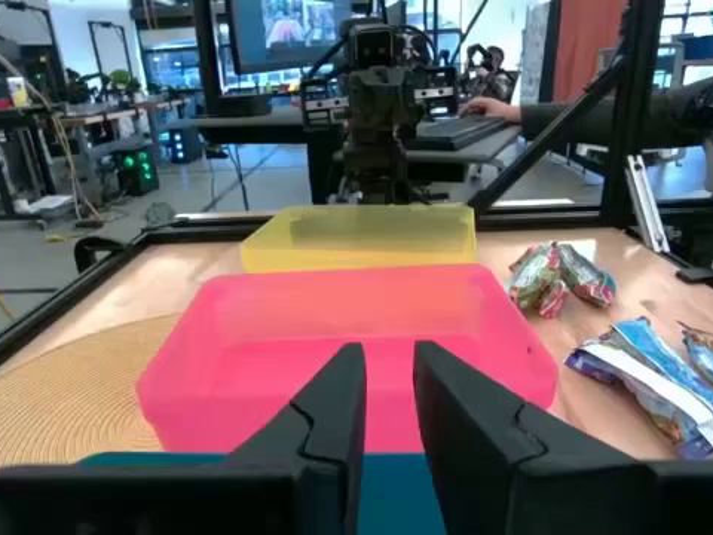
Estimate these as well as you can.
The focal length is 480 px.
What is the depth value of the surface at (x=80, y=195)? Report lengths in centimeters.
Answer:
Roughly 367.2 centimeters.
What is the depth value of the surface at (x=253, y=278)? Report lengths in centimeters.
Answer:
Roughly 43.7 centimeters.
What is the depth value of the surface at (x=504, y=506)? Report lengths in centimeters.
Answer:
Roughly 6.2 centimeters.
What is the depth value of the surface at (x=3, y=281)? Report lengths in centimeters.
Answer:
Roughly 272.8 centimeters.
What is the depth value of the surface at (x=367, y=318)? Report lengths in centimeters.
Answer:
Roughly 45.0 centimeters.
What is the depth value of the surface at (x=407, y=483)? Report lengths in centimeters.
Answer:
Roughly 22.9 centimeters.
